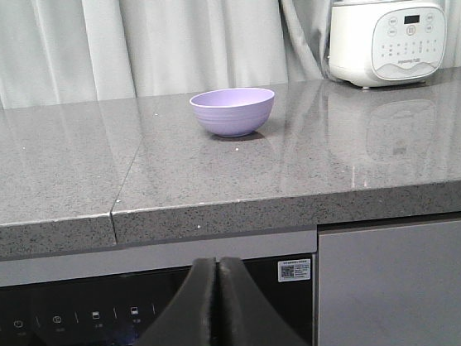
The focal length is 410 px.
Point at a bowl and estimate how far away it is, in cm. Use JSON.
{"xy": [230, 112], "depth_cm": 59.0}
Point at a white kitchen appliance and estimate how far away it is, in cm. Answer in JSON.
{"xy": [386, 43], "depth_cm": 79.1}
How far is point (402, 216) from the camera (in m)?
0.455
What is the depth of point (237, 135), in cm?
63.4
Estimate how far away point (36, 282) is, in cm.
48.4
